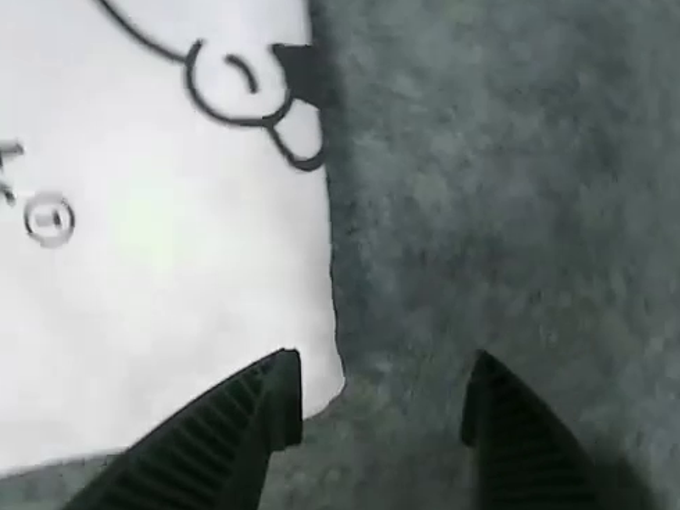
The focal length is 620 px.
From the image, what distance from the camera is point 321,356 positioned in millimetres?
204

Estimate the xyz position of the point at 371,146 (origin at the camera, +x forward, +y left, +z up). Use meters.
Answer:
(0.194, -0.010, 0.034)

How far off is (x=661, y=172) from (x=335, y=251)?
0.120m

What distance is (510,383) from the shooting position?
0.383ft

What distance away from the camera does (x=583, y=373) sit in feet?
0.754

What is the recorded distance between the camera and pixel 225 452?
9.9 cm

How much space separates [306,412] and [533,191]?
106 millimetres

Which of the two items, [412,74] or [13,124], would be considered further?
[412,74]

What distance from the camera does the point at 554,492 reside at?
88mm

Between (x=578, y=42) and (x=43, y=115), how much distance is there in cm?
16.3

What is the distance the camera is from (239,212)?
18.9cm

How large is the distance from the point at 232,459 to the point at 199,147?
0.356 feet

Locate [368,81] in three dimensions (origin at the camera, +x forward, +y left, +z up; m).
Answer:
(0.190, -0.009, 0.053)

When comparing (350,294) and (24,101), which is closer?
(24,101)

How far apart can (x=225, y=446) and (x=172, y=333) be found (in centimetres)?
9.6

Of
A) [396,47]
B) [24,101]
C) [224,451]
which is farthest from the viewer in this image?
[396,47]

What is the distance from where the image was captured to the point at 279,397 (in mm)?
120

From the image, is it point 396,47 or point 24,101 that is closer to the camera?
point 24,101

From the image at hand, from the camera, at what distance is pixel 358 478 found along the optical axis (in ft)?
0.709

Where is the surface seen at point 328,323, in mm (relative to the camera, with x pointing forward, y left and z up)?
(202, 4, -22)

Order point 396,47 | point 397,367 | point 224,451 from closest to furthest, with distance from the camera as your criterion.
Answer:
point 224,451, point 396,47, point 397,367

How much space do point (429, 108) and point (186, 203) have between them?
0.080 meters

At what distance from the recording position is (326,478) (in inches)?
8.40
